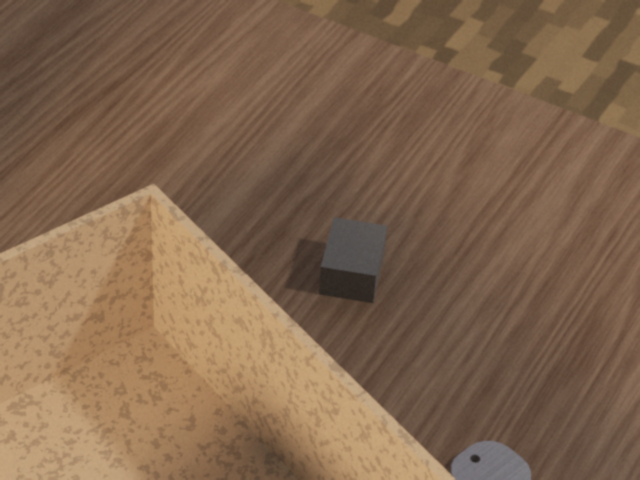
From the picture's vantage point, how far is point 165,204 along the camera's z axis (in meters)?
0.651

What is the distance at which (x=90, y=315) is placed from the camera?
67.5 centimetres

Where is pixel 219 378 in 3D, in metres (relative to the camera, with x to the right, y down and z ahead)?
(-0.039, 0.053, 0.673)

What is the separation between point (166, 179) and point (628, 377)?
0.220 meters

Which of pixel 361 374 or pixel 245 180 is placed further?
pixel 245 180

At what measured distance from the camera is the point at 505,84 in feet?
6.704

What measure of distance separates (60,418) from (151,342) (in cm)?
5.2

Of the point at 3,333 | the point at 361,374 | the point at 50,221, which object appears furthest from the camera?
the point at 50,221

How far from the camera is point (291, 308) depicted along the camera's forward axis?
720mm

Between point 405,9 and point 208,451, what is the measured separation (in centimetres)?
153.2

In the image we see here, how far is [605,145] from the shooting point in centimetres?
80.5

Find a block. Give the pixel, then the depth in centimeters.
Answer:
(353,260), 71.9 centimeters

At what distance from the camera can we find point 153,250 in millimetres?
674

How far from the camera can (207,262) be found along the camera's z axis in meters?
0.639

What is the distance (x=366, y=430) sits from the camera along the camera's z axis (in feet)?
1.940

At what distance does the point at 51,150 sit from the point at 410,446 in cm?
28.1

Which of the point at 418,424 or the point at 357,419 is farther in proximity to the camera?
the point at 418,424

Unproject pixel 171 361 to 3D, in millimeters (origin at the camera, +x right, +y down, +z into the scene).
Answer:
(-59, 48, 692)
